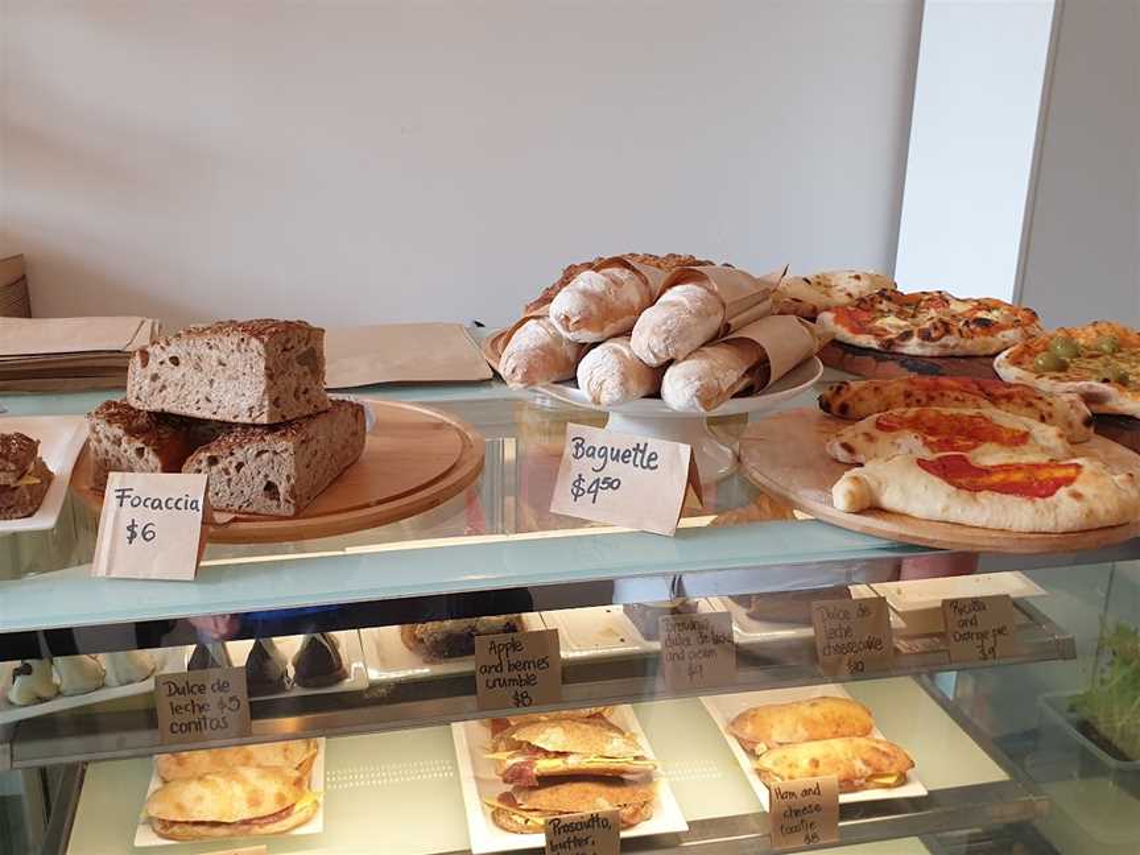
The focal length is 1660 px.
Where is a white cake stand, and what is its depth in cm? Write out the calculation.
Position in the image: (690, 422)
Endpoints: (537, 391), (822, 372)
Size in pixels = sqrt((822 - 537)**2 + (391 - 372)**2) = 286 px
Physical size ~ 26.7 cm
Distance from the camera = focal length * physical size / size in pixels = 1660 * 26.7 / 286 = 155.0 cm
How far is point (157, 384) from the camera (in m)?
1.438
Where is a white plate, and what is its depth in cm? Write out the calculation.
Position in the image: (730, 407)
Endpoints: (540, 391), (822, 372)
Size in pixels = sqrt((822 - 540)**2 + (391 - 372)**2) = 283 px
Physical size ~ 25.8 cm
Distance from the camera = focal length * physical size / size in pixels = 1660 * 25.8 / 283 = 151.3 cm
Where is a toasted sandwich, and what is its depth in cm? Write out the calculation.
Position in the image: (232, 804)
Endpoints: (147, 813), (318, 796)
Size in pixels = sqrt((318 - 147)**2 + (813 - 796)**2) = 172 px
Physical size ~ 16.9 cm
Distance from the camera = focal length * physical size / size in pixels = 1660 * 16.9 / 172 = 163.1 cm
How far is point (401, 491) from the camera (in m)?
1.453
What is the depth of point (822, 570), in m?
1.405
